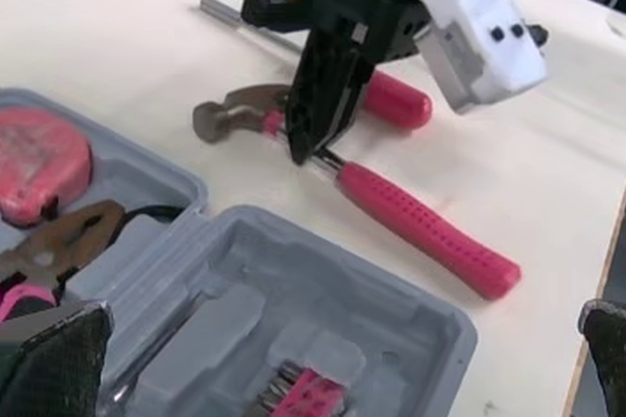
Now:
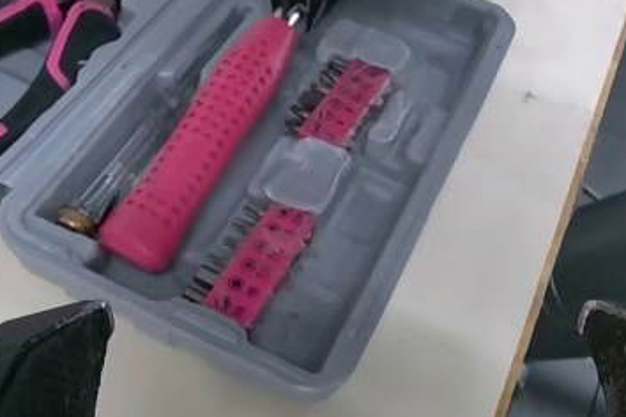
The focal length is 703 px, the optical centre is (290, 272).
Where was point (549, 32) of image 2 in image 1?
[512, 330]
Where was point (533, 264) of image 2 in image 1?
out of view
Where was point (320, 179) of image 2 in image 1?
out of view
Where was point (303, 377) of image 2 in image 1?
out of view
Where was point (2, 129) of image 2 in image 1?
out of view
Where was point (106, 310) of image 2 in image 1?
on the gripper
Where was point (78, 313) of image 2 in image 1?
on the gripper
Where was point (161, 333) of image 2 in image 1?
out of view
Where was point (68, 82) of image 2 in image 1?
out of view
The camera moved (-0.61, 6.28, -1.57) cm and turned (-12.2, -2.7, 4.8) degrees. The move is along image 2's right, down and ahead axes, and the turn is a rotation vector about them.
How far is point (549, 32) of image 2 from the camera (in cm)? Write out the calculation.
Same point in image 1: (512, 330)
Lens distortion: small
Without the rotation = (512, 330) rotated by (12.2, 2.7, -4.8) degrees = (549, 159)
Parallax in y = 159 − 32 = 127 px
Pixels from centre = 159 − 272 = -113 px
Depth = (focal length × move down − pixels from centre × move ahead) ÷ parallax = (703 × 6.28 − (-113) × (-1.57)) ÷ 127 = (4414.84 − 177.41) ÷ 127 = 4237.43 ÷ 127 = 33.4 cm
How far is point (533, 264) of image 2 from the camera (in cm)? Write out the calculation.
Same point in image 1: out of view, so can't triangulate
Depth ≈ 25.5 cm
